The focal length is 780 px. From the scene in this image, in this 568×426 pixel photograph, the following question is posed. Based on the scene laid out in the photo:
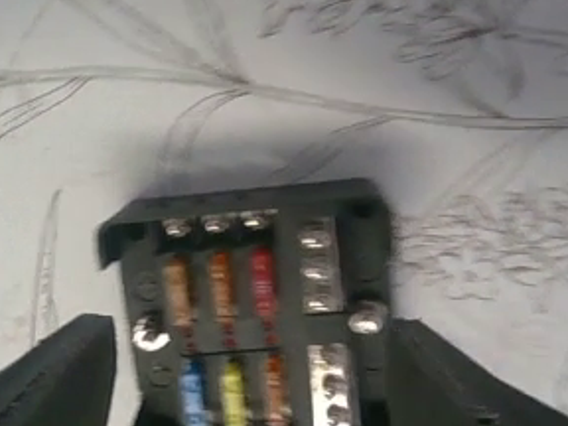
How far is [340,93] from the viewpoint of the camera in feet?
0.82

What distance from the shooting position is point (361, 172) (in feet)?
0.83

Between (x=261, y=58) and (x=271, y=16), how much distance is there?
1.3 centimetres

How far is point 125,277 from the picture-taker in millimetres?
237

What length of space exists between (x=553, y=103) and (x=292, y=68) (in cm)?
8.3

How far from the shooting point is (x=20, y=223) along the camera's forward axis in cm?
26.2

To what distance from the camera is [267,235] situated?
0.767 ft

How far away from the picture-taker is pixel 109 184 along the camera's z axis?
258mm

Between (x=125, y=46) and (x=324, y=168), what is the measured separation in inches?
2.96

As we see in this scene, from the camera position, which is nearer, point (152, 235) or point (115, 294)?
point (152, 235)

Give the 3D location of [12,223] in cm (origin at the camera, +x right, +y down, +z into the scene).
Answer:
(-9.3, 0.4, 26.2)

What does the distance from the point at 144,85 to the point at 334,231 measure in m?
0.08

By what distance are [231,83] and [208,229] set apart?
0.162 feet

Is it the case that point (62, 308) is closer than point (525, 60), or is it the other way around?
point (525, 60)

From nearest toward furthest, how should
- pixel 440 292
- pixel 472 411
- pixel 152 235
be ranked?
pixel 472 411, pixel 152 235, pixel 440 292

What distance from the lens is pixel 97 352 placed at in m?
0.13

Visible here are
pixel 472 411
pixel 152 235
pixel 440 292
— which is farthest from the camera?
pixel 440 292

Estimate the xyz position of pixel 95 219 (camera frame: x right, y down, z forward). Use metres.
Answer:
(-0.064, 0.002, 0.260)

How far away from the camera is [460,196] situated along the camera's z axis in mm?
255

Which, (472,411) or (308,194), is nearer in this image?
(472,411)

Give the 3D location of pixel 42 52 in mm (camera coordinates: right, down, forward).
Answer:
(-78, -52, 250)

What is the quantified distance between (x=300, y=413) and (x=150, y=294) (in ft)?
0.20

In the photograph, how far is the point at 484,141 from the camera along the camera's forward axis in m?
0.25
